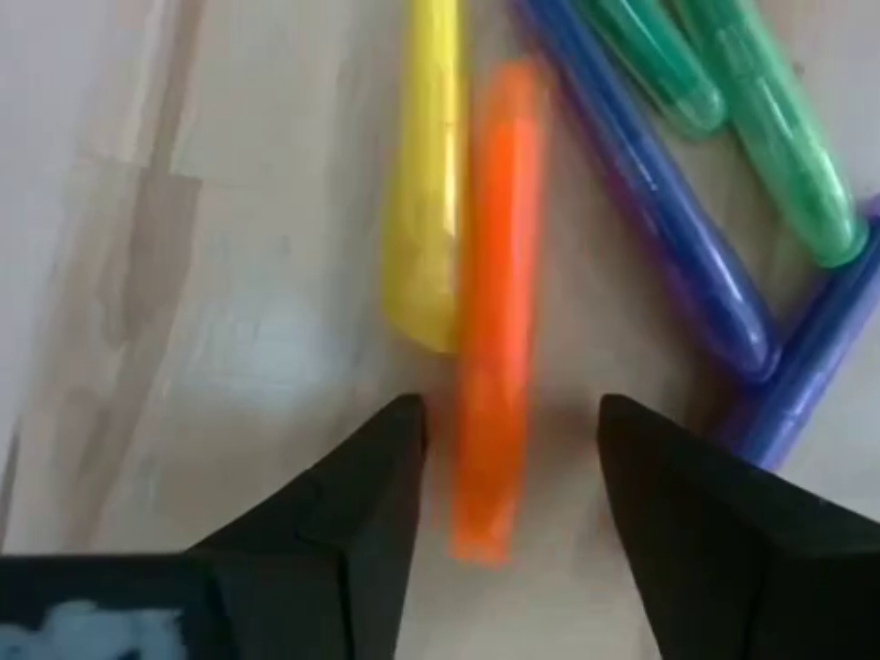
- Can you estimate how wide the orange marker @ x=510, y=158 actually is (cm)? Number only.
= 1.2
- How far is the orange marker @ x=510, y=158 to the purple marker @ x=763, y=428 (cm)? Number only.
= 6.4
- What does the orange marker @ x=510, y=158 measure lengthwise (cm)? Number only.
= 8.8
